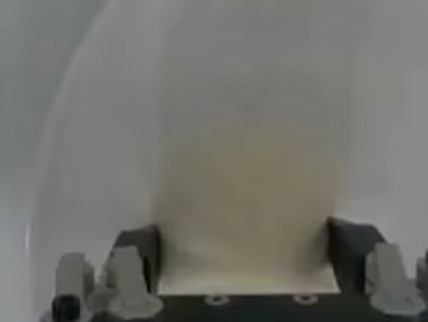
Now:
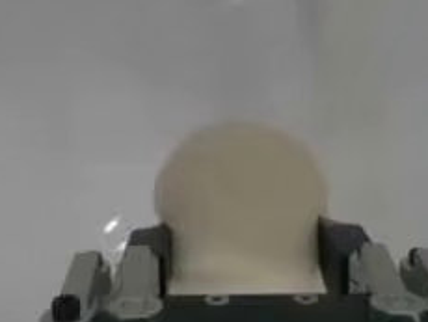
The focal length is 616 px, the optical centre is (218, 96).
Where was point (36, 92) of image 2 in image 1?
[406, 220]
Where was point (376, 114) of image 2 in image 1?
out of view
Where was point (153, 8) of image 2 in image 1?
out of view
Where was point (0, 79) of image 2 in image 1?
[365, 203]
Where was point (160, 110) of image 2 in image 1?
out of view
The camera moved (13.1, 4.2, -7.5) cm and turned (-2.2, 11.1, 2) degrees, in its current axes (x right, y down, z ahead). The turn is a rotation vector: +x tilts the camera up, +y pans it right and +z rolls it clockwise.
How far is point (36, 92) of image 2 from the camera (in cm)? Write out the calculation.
In image 1: (406, 220)
Lens distortion: small
With the camera's turn undone = (406, 220) rotated by (2.2, -11.1, -2) degrees = (284, 187)
Shift in x = 284 - 36 = 248 px
Pixels from centre = 284 - 218 = 66 px
Depth = (focal length * move right - pixels from centre * move ahead) / shift = (616 * 13.1 - 66 * (-7.5)) / 248 = (8069.6 - (-495)) / 248 = 8564.6 / 248 = 34.5 cm
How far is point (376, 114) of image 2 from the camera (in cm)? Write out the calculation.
In image 1: out of view, so can't triangulate
Estimated depth ~ 42.9 cm
